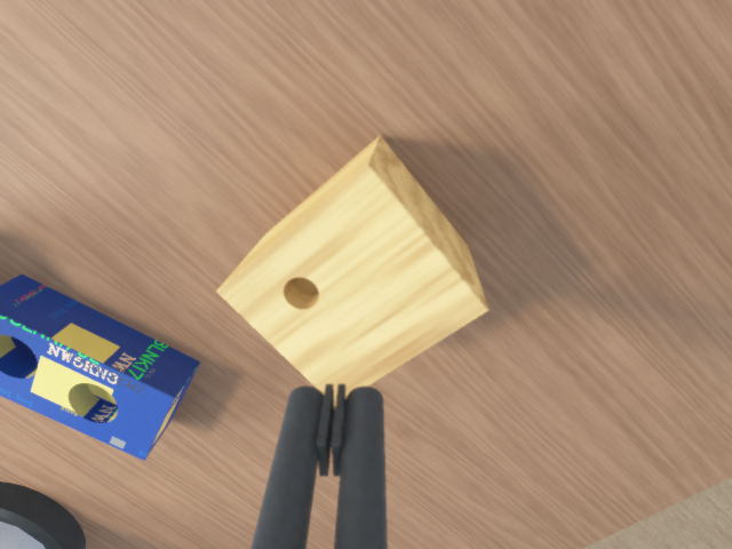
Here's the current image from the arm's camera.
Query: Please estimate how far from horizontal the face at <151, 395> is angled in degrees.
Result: 1 degree
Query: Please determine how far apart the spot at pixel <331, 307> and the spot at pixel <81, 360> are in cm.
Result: 14 cm
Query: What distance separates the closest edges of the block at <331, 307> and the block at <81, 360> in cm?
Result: 8 cm
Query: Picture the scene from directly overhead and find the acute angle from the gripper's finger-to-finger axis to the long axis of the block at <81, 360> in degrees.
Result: 30 degrees
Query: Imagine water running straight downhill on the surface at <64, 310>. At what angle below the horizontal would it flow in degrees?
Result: 90 degrees
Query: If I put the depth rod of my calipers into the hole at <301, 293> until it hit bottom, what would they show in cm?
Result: 1 cm
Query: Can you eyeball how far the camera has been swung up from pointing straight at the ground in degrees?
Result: 25 degrees
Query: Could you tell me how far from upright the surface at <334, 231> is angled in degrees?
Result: 90 degrees
